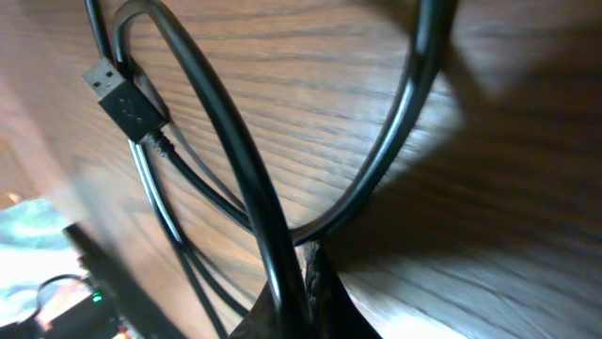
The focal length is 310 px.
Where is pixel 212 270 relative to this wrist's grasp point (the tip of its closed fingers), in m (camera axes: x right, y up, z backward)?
(-0.047, -0.021, -0.071)

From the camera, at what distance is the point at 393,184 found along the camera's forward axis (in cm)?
6.5

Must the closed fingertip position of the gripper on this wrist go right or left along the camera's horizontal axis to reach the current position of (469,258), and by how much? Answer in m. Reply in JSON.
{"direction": "right", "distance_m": 0.035}

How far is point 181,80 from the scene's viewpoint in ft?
0.335

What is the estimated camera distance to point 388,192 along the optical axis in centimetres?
6.7

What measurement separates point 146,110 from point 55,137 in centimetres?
24.6

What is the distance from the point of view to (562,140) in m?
0.043

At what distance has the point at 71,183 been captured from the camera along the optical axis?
13.58 inches

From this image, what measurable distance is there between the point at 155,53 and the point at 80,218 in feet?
1.415

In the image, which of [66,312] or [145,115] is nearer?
[145,115]

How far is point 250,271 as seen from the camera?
0.134 m

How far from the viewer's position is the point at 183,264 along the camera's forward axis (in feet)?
0.615

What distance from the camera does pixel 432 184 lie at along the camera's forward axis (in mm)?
59

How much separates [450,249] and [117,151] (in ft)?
0.632

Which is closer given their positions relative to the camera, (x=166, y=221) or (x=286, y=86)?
(x=286, y=86)

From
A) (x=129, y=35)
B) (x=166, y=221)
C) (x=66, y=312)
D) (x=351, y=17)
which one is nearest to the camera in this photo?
(x=351, y=17)

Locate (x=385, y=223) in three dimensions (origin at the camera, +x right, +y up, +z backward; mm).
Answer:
(20, -13, -71)

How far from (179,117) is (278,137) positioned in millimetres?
52

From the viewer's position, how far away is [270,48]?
0.231 feet

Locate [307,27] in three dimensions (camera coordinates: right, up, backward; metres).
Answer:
(0.002, 0.028, -0.062)

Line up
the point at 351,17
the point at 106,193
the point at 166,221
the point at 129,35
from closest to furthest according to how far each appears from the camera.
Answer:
the point at 351,17 < the point at 129,35 < the point at 166,221 < the point at 106,193

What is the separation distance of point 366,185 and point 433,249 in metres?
0.019

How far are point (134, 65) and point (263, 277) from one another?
0.328ft

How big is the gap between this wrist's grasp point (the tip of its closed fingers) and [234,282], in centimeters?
6.9

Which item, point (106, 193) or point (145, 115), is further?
point (106, 193)

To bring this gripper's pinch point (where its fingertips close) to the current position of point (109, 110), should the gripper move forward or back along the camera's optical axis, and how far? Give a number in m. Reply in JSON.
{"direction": "forward", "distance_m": 0.022}

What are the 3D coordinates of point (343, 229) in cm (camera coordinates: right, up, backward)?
(1.2, -1.6, -8.1)
